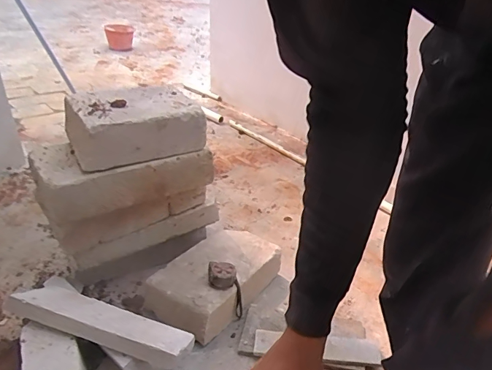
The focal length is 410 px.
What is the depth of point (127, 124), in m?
0.898
